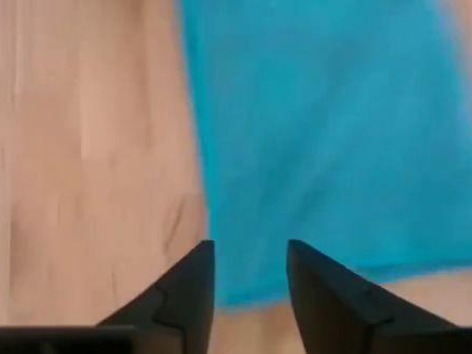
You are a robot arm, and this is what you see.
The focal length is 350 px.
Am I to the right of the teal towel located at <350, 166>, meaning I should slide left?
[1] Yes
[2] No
[2] No
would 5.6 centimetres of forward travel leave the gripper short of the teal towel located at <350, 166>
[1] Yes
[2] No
[1] Yes
